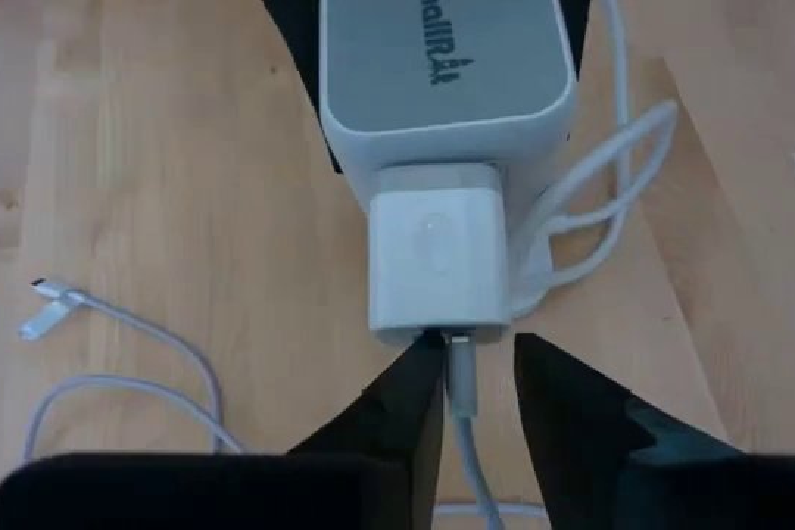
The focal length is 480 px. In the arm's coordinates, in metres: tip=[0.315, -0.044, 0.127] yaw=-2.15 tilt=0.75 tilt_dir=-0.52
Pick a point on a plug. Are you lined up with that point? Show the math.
Plug: pixel (464, 386)
Going straight down, the gripper lands at: (475, 353)
Offset right in the picture ≈ -0.002 m
Offset up in the picture ≈ -0.007 m
Picture right, in the arm's axes = (cos(yaw), sin(yaw)) = (cos(-2.15), sin(-2.15)) = (-0.547, -0.837)
Picture up, in the arm's axes = (-sin(yaw), cos(yaw)) = (0.837, -0.547)
Move = offset right × picture right + offset up × picture up = -0.002 × (-0.547, -0.837) + (-0.007) × (0.837, -0.547) = (-0.005, 0.006) m
Target = tip + move = (0.315, -0.044) + (-0.005, 0.006) = (0.310, -0.038) m
Length of the move = √((-0.005)² + 0.006²) = 0.008 m
Lined up (within 0.02 m)? 0.008 < 0.02, so yes
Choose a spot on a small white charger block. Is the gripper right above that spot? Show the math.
Small white charger block: pixel (440, 265)
Going straight down, the gripper lands at: (475, 353)
Offset right in the picture ≈ -0.007 m
Offset up in the picture ≈ 0.014 m
Picture right, in the arm's axes = (cos(yaw), sin(yaw)) = (cos(-2.15), sin(-2.15)) = (-0.547, -0.837)
Picture up, in the arm's axes = (-sin(yaw), cos(yaw)) = (0.837, -0.547)
Move = offset right × picture right + offset up × picture up = -0.007 × (-0.547, -0.837) + 0.014 × (0.837, -0.547) = (0.016, -0.002) m
Target = tip + move = (0.315, -0.044) + (0.016, -0.002) = (0.331, -0.046) m
Length of the move = √(0.016² + (-0.002)²) = 0.016 m
Lined up (within 0.02 m)? 0.016 < 0.02, so yes
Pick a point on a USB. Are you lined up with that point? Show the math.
USB: pixel (172, 393)
Going straight down, the gripper lands at: (475, 353)
Offset right in the picture ≈ -0.141 m
Offset up in the picture ≈ 0.009 m (measured parallel to the ground, though from here the point appears below the landing spot)
Picture right, in the arm's axes = (cos(yaw), sin(yaw)) = (cos(-2.15), sin(-2.15)) = (-0.547, -0.837)
Picture up, in the arm's axes = (-sin(yaw), cos(yaw)) = (0.837, -0.547)
Move = offset right × picture right + offset up × picture up = -0.141 × (-0.547, -0.837) + 0.009 × (0.837, -0.547) = (0.085, 0.113) m
Target = tip + move = (0.315, -0.044) + (0.085, 0.113) = (0.400, 0.069) m
Length of the move = √(0.085² + 0.113²) = 0.141 m
Lined up (within 0.02 m)? 0.141 ≥ 0.02, so no
